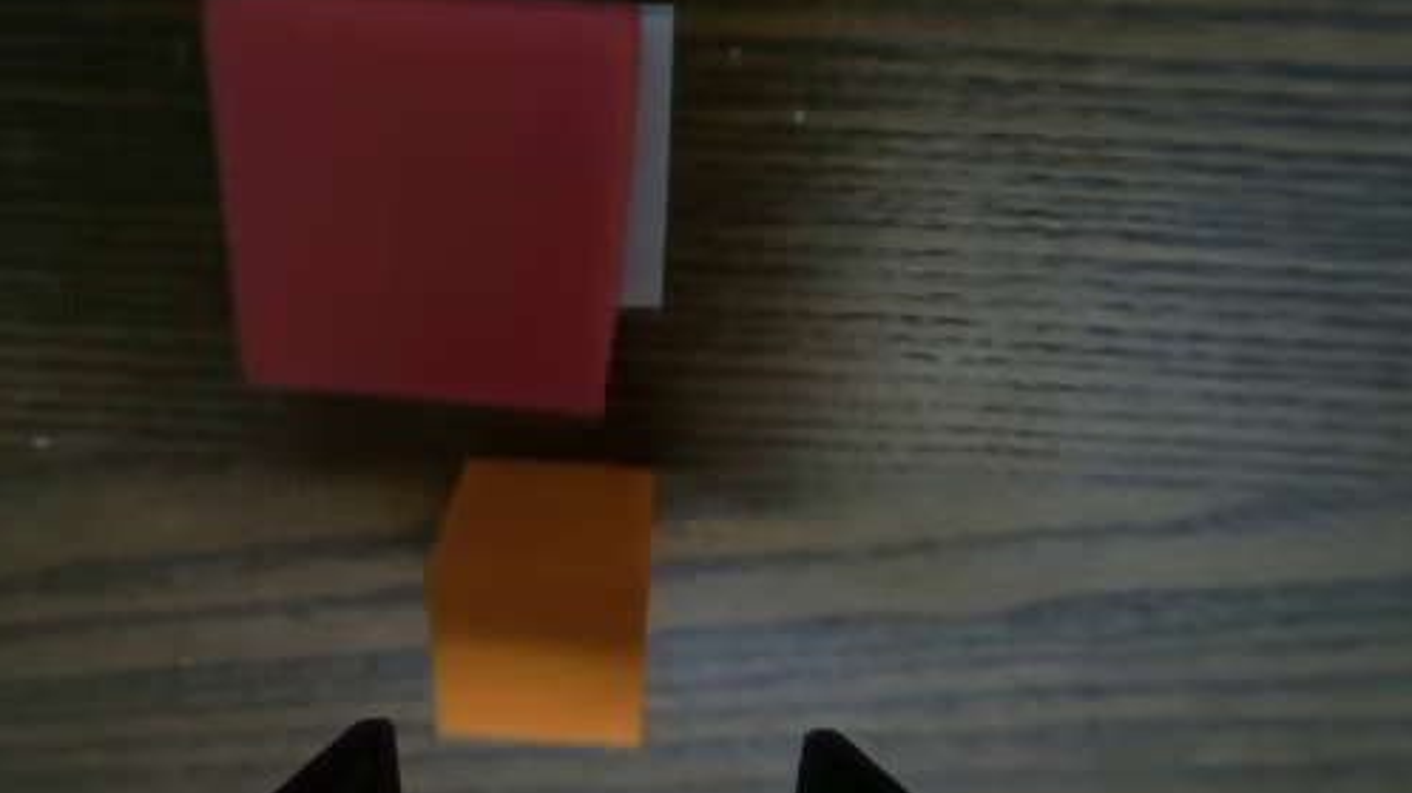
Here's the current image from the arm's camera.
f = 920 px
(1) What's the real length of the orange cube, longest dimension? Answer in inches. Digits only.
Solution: 1.4
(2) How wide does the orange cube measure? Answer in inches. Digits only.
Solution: 1.0
